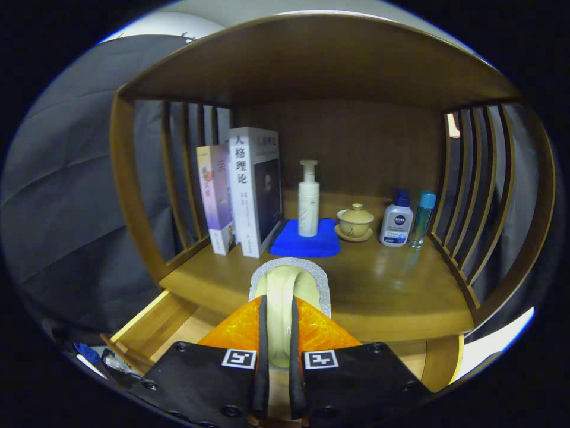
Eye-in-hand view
i need the depth for the surface at (424, 140)
=> 33.6 cm
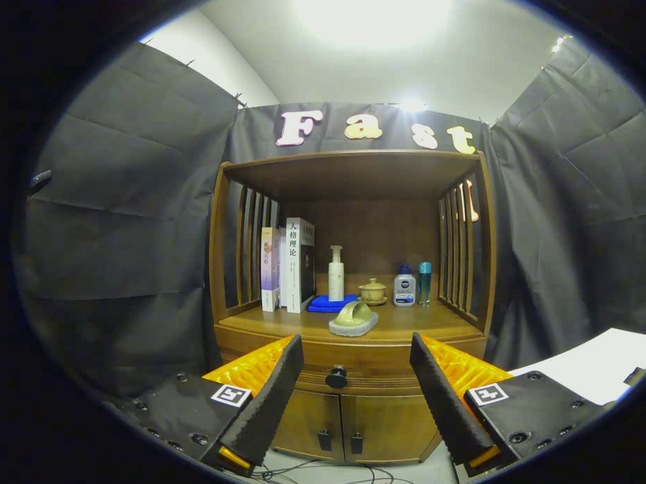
i need the depth for the surface at (380, 358)
=> 33.1 cm
